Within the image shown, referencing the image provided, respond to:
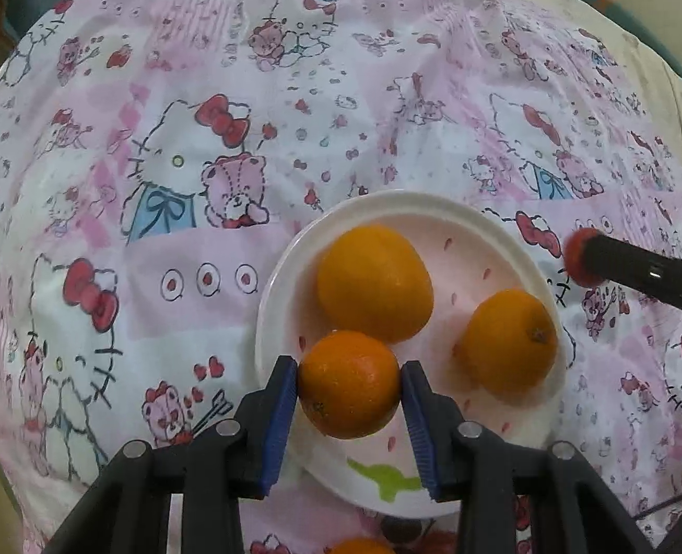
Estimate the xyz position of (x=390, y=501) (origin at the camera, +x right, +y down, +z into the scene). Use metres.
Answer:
(0.025, 0.115, 0.135)

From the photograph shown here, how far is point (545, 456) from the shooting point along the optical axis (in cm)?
6.1

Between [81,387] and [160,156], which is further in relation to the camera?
[160,156]

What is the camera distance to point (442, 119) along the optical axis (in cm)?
25.4

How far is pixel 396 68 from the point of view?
25.1cm

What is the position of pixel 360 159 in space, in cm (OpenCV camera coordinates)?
(1.3, -8.1, 21.0)

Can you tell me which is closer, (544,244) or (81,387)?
(81,387)

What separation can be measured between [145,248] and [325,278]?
0.112m

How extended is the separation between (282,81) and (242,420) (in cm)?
25.9

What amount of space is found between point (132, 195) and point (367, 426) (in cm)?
19.9

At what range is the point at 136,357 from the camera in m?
0.148

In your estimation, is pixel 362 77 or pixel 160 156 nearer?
pixel 160 156

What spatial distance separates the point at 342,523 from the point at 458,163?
27.2cm

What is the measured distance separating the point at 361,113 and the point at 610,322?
28.8 cm

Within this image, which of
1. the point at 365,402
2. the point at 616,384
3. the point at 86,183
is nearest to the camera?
the point at 365,402

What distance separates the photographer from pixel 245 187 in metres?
0.195

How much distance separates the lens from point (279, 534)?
0.440ft

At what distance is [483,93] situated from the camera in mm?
286

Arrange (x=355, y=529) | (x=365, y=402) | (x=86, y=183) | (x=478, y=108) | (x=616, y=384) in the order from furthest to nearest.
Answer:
1. (x=478, y=108)
2. (x=616, y=384)
3. (x=86, y=183)
4. (x=355, y=529)
5. (x=365, y=402)

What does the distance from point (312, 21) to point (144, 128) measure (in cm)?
20.9

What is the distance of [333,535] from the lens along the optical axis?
0.466 feet

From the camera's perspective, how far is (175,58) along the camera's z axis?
23.1 centimetres

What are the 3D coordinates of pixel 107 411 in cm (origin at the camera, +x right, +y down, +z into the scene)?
(-12.6, 7.1, 12.8)
